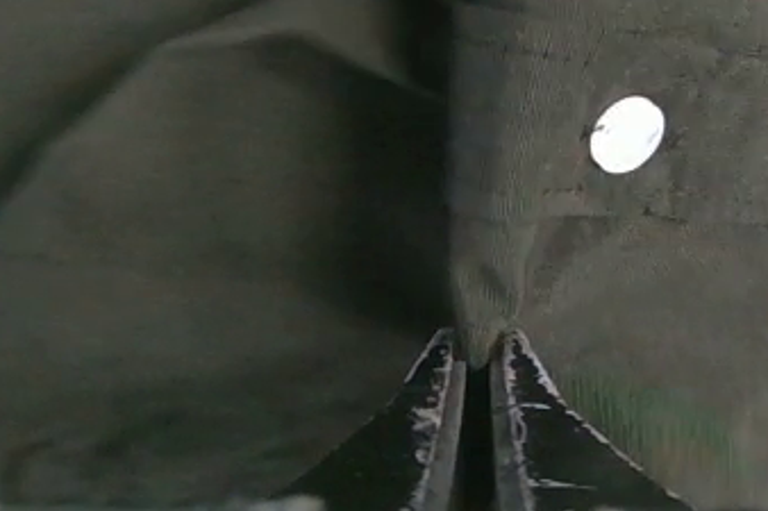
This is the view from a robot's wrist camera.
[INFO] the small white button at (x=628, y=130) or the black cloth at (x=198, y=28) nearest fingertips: The small white button.
